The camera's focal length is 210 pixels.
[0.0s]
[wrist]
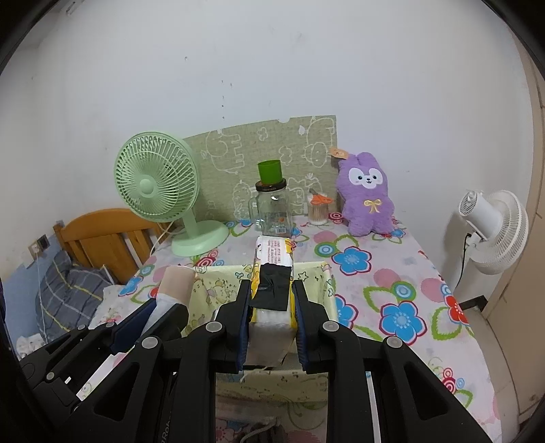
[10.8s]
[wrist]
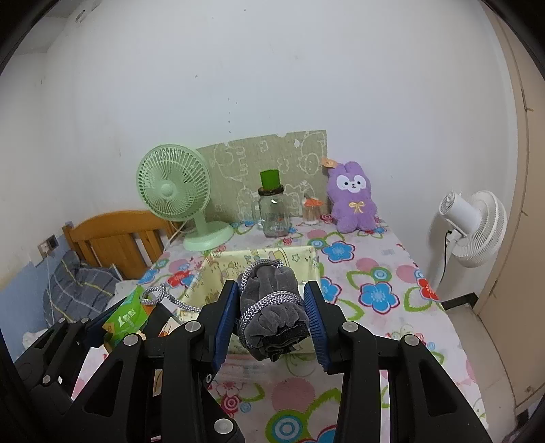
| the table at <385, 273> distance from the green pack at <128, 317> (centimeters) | 44.5 |
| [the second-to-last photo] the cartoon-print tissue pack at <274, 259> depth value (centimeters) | 12.3 |
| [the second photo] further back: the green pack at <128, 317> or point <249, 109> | point <249, 109> |
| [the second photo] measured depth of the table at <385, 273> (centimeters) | 39.5 |
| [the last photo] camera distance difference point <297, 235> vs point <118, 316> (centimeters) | 49.0 |
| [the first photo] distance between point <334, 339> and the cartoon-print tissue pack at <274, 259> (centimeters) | 6.3 |
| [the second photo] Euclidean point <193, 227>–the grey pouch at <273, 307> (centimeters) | 74.6 |
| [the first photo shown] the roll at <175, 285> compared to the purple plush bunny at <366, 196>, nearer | roll |
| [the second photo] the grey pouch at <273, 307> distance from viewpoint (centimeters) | 9.9 |
